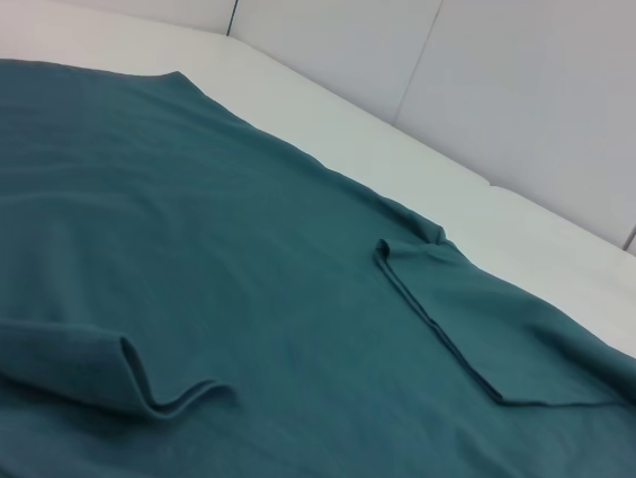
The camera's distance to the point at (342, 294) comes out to 18.6 inches.
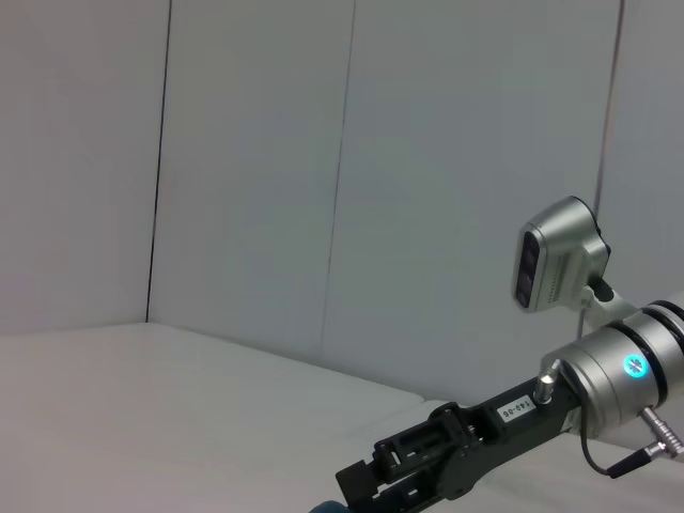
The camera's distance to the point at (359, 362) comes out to 39.9 inches.
